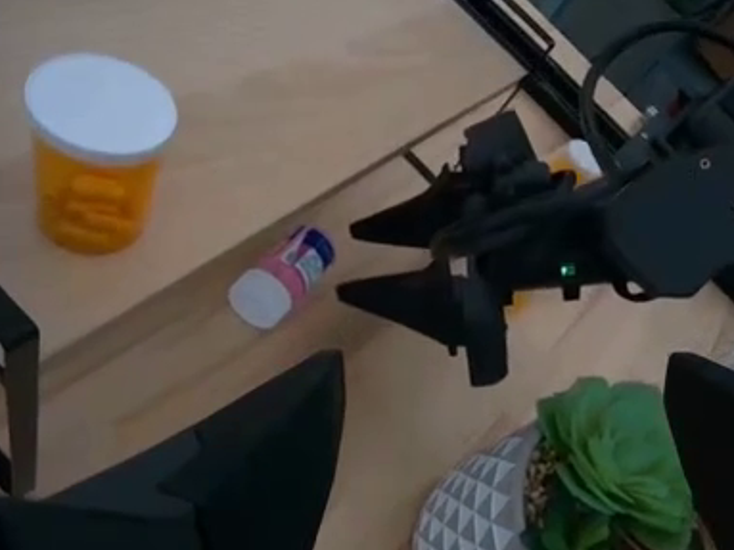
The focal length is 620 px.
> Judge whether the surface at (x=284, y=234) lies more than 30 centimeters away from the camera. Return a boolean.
True
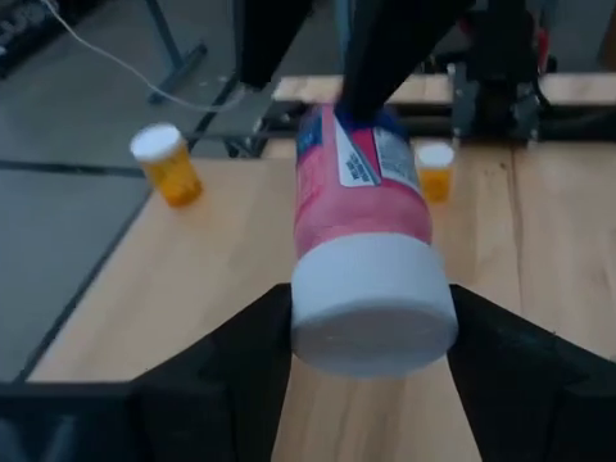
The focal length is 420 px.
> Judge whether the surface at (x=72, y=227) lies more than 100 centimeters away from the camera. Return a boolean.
True
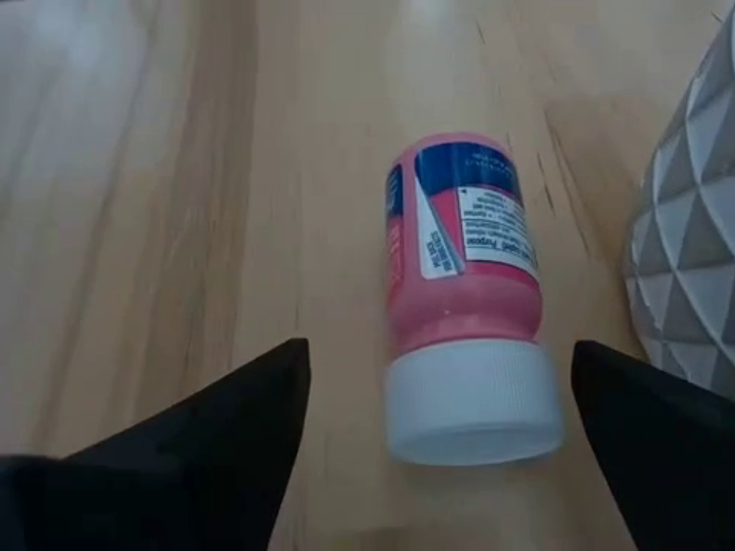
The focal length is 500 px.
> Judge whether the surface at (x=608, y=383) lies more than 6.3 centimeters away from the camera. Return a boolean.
True
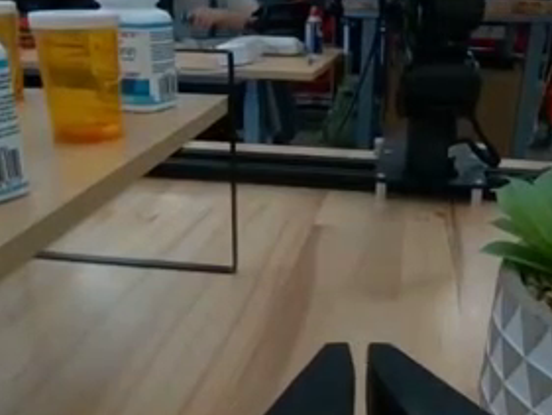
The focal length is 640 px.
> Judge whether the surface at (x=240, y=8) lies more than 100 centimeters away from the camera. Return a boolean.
True
